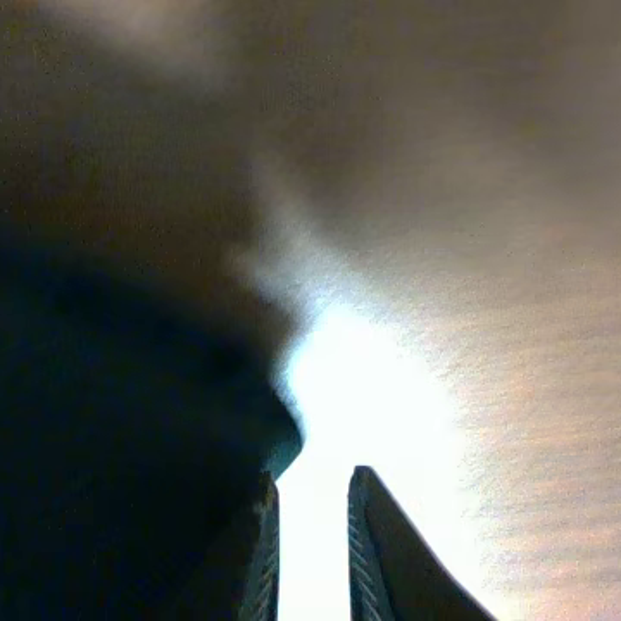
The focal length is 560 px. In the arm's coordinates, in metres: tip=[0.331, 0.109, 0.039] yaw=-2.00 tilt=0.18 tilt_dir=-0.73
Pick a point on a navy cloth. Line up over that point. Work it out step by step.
Navy cloth: pixel (25, 437)
Going straight down, the gripper lands at: (298, 391)
Error right in the picture ≈ -0.061 m
Error up in the picture ≈ -0.001 m
Picture right, in the arm's axes = (cos(yaw), sin(yaw)) = (cos(-2.00), sin(-2.00)) = (-0.416, -0.909)
Picture up, in the arm's axes = (-sin(yaw), cos(yaw)) = (0.909, -0.416)
Move = error right × picture right + error up × picture up = -0.061 × (-0.416, -0.909) + (-0.001) × (0.909, -0.416) = (0.024, 0.056) m
Goal = tip + move = (0.331, 0.109) + (0.024, 0.056) = (0.355, 0.165) m
Distance to move = √(0.024² + 0.056²) = 0.061 m
Lined up already (within 0.02 m)? 0.061 ≥ 0.02, so no
